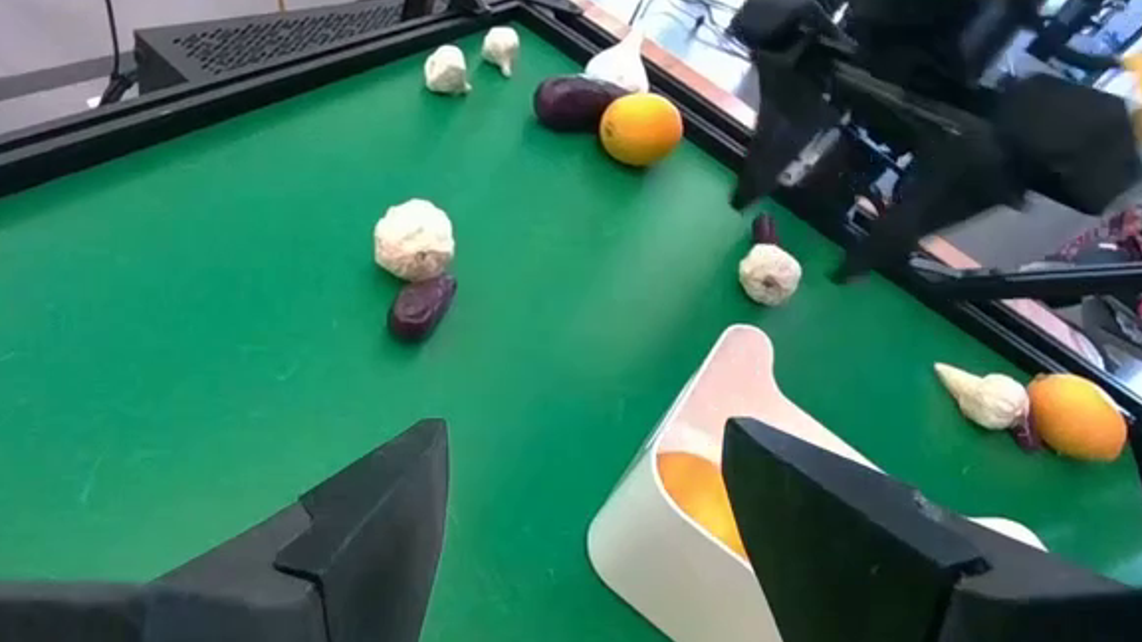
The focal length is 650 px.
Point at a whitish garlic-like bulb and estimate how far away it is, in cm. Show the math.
Pixel: (770, 272)
Opposite edges: (748, 256), (791, 294)
Apparent size = sqrt((791 - 748)^2 + (294 - 256)^2) = 57 px
Actual size ≈ 4.3 cm
Depth = focal length * actual size / apparent size = 650 * 4.3 / 57 = 49.0 cm
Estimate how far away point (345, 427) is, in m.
0.305
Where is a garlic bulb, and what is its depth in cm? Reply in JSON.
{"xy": [990, 397], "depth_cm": 49.3}
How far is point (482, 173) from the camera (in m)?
0.474
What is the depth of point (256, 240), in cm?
35.6
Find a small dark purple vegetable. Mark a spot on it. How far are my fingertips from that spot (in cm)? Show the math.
Where the fingertips would meet: at (586, 457), depth ≈ 11.0 cm
Small dark purple vegetable: at (423, 302), depth ≈ 34.6 cm
Forward = object depth - fingertip depth = 34.6 - 11.0 = 23.6 cm
Right of the fingertips ≈ -6.6 cm
Down from the fingertips ≈ -4.2 cm
Distance = sqrt(forward^2 + right^2 + down^2) = sqrt(23.6^2 + (-6.6)^2 + (-4.2)^2) = 24.9 cm
